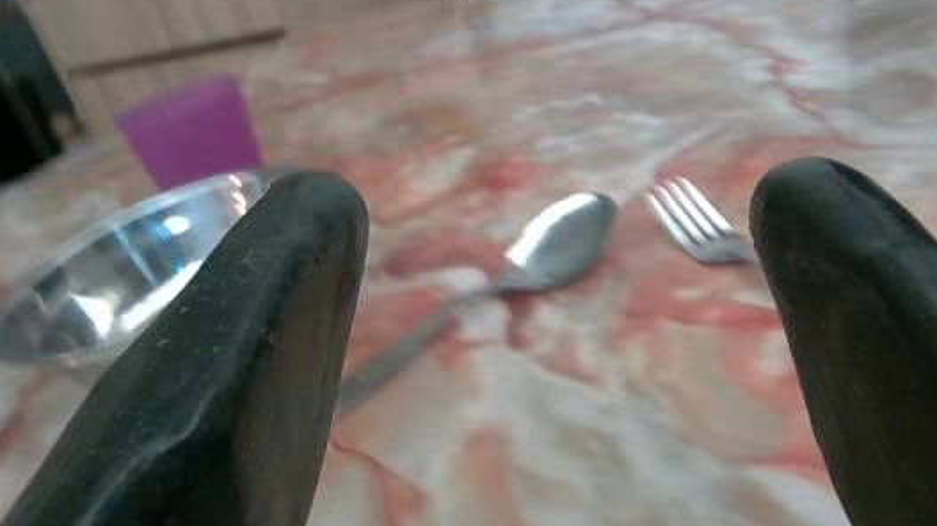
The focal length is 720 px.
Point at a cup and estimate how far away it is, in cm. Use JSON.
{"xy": [189, 135], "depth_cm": 38.1}
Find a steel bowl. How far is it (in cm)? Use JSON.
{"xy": [79, 310], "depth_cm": 30.6}
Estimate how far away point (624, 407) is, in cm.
21.8
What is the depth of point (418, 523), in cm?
19.6
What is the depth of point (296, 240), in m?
0.078
